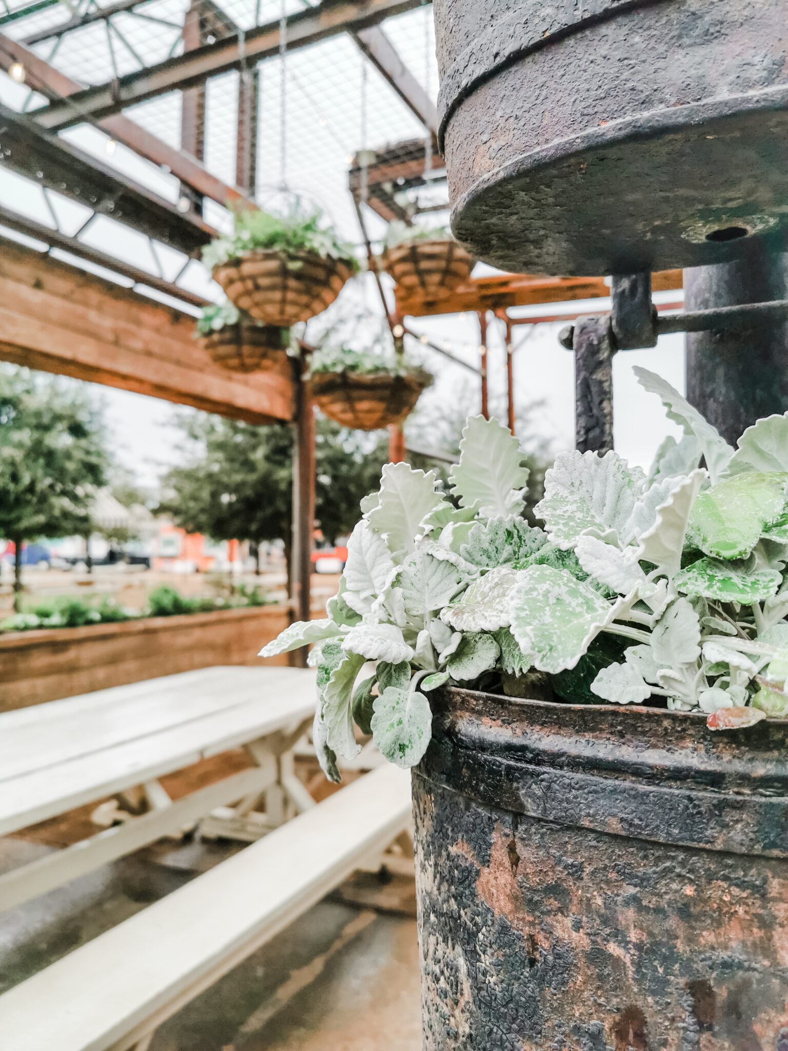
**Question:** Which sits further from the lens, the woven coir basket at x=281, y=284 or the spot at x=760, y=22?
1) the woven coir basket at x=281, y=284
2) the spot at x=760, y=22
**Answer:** 1)

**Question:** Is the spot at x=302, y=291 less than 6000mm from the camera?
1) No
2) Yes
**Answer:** 2)

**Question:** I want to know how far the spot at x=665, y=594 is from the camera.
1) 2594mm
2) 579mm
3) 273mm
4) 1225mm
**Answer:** 4)

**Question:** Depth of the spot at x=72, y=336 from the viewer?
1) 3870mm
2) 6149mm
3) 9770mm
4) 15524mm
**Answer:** 1)

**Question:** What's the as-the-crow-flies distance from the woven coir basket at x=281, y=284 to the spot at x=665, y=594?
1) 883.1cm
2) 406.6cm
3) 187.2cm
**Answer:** 3)

